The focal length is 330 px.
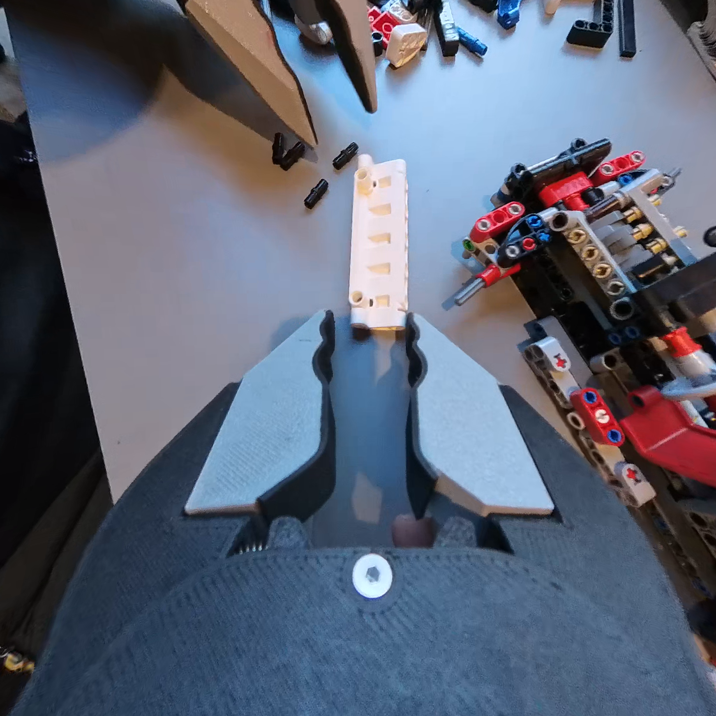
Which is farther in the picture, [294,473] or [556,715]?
[294,473]

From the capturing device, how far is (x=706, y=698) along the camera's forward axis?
0.042 meters

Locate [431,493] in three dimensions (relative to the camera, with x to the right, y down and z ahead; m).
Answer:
(0.016, 0.029, 0.071)

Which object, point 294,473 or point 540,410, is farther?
point 540,410

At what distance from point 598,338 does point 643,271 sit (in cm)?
3.9

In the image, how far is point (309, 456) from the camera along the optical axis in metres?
0.074

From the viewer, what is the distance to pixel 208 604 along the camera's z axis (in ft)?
0.160

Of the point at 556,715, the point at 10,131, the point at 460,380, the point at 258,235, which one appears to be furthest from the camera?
the point at 10,131

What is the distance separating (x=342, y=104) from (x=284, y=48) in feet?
0.174

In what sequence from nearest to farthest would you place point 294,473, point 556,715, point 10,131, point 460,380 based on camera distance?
point 556,715
point 294,473
point 460,380
point 10,131

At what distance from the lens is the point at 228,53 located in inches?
5.15

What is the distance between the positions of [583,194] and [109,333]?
0.221 meters

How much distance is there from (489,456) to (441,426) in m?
0.013

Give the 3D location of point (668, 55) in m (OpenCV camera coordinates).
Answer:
(0.186, -0.181, 0.185)

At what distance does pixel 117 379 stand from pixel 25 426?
0.238ft

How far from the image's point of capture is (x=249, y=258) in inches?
6.45

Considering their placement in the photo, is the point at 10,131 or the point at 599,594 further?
the point at 10,131

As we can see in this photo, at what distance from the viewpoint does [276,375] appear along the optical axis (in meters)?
0.099

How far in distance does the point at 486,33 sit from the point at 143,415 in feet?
0.927

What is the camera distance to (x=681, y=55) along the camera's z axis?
0.606ft

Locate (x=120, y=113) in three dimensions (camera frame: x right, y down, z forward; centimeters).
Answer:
(-12.9, -13.4, 18.2)

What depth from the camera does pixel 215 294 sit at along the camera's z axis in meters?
0.160

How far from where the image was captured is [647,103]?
17.8cm
